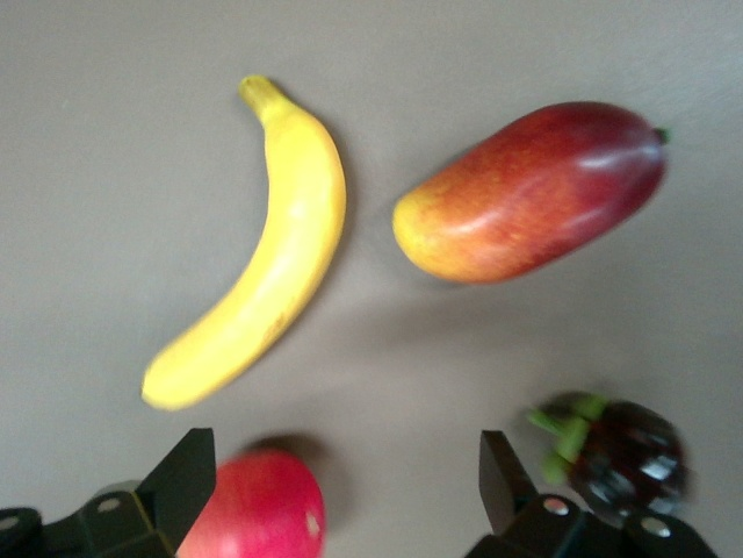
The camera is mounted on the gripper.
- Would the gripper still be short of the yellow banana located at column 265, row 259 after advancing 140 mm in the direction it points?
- no
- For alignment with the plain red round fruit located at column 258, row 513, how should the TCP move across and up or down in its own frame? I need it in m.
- 0.048 m left, 0.057 m down
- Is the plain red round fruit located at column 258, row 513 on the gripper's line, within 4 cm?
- no
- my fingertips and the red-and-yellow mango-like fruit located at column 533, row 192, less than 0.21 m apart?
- yes
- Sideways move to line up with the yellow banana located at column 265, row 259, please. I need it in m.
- 0.044 m left
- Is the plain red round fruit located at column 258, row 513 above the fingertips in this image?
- no
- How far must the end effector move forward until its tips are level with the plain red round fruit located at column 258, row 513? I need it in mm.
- 53 mm
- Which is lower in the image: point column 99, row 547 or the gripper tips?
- point column 99, row 547
